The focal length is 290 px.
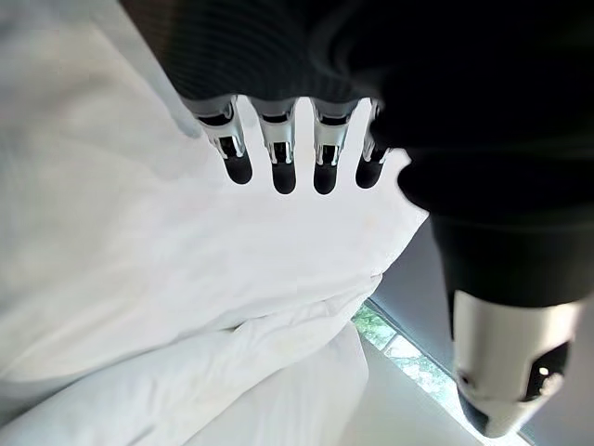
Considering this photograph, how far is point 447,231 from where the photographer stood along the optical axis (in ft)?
0.229

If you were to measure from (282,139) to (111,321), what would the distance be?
223 millimetres

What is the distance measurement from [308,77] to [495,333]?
8.1 cm

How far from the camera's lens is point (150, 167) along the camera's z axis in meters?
0.208

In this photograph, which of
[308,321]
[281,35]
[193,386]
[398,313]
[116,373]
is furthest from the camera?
[398,313]

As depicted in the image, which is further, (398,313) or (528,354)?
(398,313)

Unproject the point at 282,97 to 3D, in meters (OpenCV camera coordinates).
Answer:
(-0.006, -0.043, 0.087)

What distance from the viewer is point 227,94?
9.0 cm

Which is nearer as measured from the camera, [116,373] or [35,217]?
[35,217]

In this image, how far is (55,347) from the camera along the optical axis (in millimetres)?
222

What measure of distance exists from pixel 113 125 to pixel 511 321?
0.718ft

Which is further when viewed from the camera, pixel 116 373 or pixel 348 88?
pixel 116 373

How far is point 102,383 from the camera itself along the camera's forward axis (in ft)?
0.885

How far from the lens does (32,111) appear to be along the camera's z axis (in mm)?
152

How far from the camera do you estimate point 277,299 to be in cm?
46.7

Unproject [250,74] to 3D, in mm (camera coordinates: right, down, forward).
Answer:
(-14, -44, 78)

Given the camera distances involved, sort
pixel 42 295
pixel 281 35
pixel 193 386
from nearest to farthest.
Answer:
pixel 281 35 → pixel 42 295 → pixel 193 386

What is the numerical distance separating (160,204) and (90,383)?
18.1 cm

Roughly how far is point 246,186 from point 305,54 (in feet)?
0.709

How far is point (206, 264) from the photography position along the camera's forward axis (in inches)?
11.74

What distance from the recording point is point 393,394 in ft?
3.770

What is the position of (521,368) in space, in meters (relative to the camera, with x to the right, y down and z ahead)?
(0.055, 0.033, 0.074)

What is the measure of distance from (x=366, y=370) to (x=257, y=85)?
3.757ft
